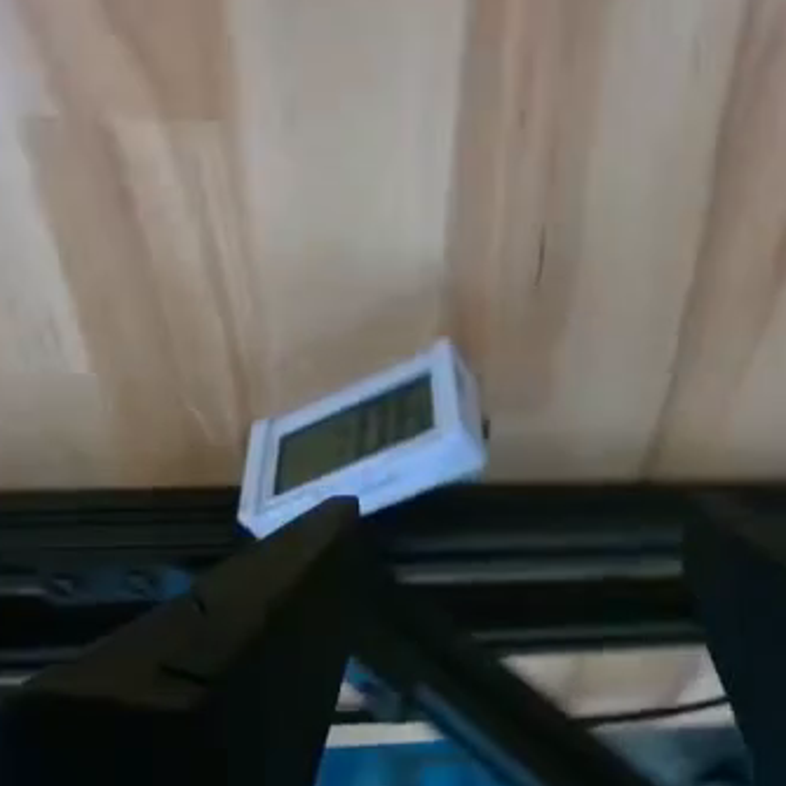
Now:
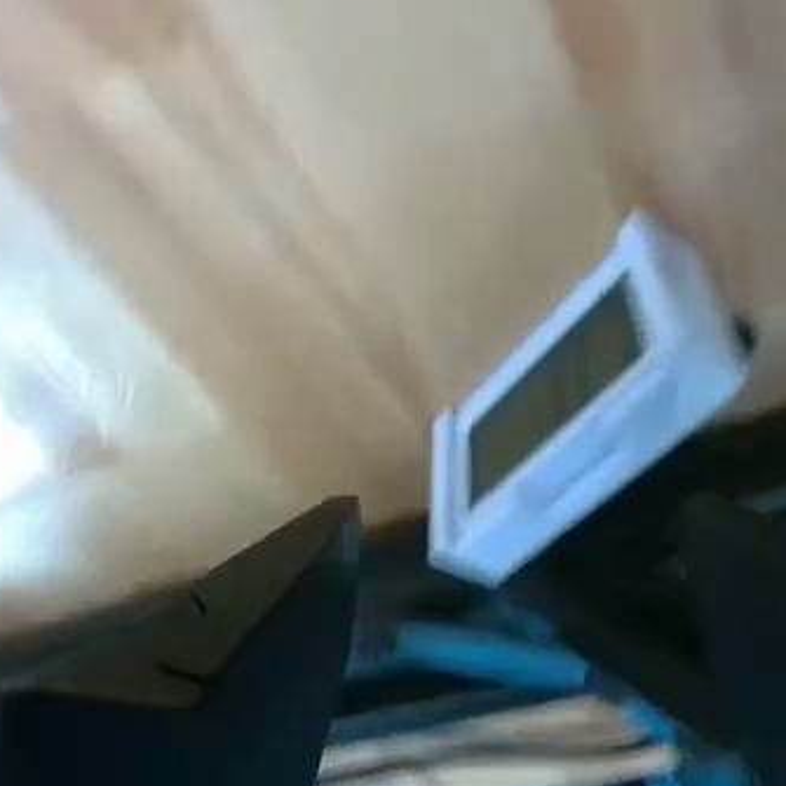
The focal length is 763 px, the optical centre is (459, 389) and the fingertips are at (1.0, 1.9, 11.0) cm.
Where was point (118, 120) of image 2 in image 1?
[137, 152]
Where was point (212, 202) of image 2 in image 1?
[174, 223]
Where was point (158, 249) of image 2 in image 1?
[112, 238]
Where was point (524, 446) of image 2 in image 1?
[330, 463]
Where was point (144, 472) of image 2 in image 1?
out of view
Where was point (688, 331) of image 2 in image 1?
[462, 423]
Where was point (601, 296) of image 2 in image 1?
[409, 380]
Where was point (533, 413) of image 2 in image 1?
[338, 441]
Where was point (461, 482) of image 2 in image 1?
[270, 474]
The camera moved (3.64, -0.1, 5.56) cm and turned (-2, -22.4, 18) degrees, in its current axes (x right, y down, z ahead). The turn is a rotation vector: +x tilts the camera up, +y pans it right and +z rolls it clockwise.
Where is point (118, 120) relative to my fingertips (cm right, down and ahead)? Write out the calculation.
Match in image 1: (137, 152)
Lens distortion: small
With the camera's turn undone = (137, 152) rotated by (2, 22.4, -18) degrees = (392, 204)
Disparity in x = 392 − 118 = 274 px
Pixels from centre = 392 − 459 = -67 px
Depth = (focal length × move right − pixels from centre × move ahead) ÷ disparity = (763 × 3.64 − (-67) × 5.56) ÷ 274 = (2777.32 − (-372.52)) ÷ 274 = 3149.84 ÷ 274 = 11.5 cm
Right of the camera = (x − centre x) × depth ÷ focal length = (118 − 459) × 11.5 ÷ 763 = -5.1 cm
Down from the camera = (y − centre y) × depth ÷ focal length = (120 − 389) × 11.5 ÷ 763 = -4.1 cm
Offset = (right, down, depth) − fingertips = (-5.1, -4.1, 11.5) − (1.0, 1.9, 11.0) = (-6.1, -6.0, 0.5) cm
Would the fingertips close on that exact spot? no
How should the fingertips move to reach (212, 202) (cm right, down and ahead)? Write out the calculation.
Match in image 1: (174, 223)
Lens distortion: small
With the camera's turn undone = (174, 223) rotated by (2, 22.4, -18) degrees = (441, 253)
Disparity in x = 441 − 212 = 229 px
Pixels from centre = 441 − 459 = -18 px
Depth = (focal length × move right − pixels from centre × move ahead) ÷ disparity = (763 × 3.64 − (-18) × 5.56) ÷ 229 = (2777.32 − (-100.08)) ÷ 229 = 2877.4 ÷ 229 = 12.6 cm
Right of the camera = (x − centre x) × depth ÷ focal length = (212 − 459) × 12.6 ÷ 763 = -4.1 cm
Down from the camera = (y − centre y) × depth ÷ focal length = (202 − 389) × 12.6 ÷ 763 = -3.1 cm
Offset = (right, down, depth) − fingertips = (-4.1, -3.1, 12.6) − (1.0, 1.9, 11.0) = (-5.1, -5.0, 1.6) cm
Would the fingertips close on that exact spot? no
